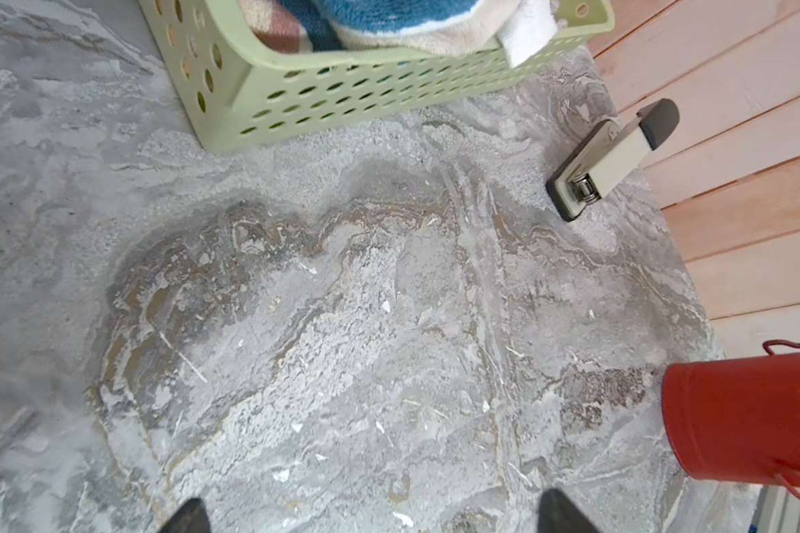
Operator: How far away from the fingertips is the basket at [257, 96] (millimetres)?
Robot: Around 140 mm to the basket at [257, 96].
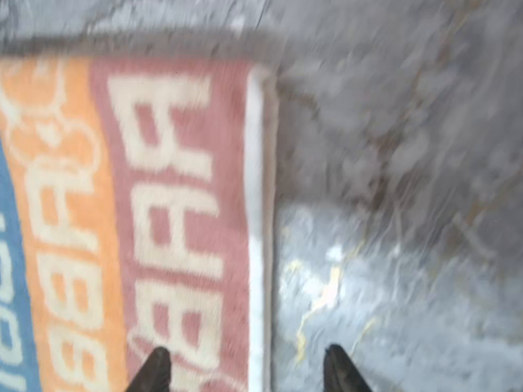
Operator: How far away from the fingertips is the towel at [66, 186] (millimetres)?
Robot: Around 116 mm to the towel at [66, 186].
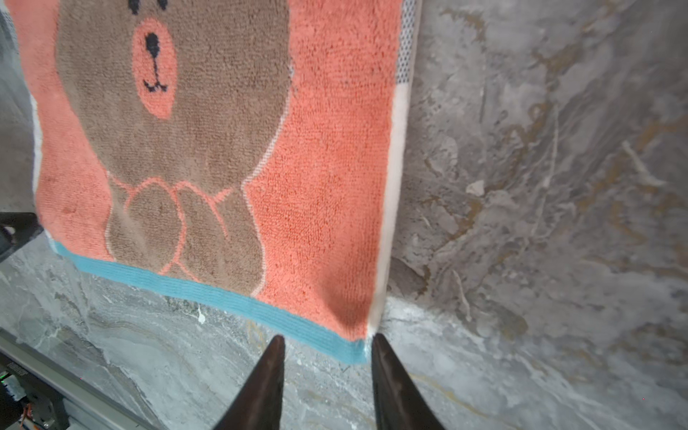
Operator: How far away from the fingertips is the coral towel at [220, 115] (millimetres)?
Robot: Around 103 mm to the coral towel at [220, 115].
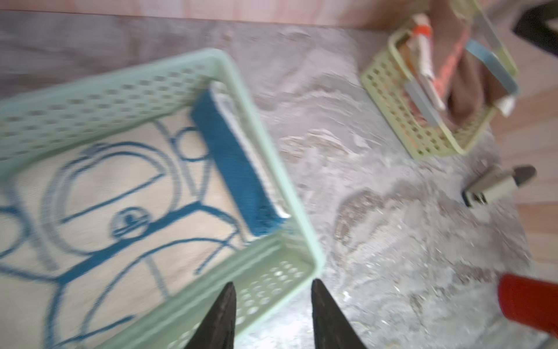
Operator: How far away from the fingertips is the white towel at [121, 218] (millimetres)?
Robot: Around 205 mm to the white towel at [121, 218].
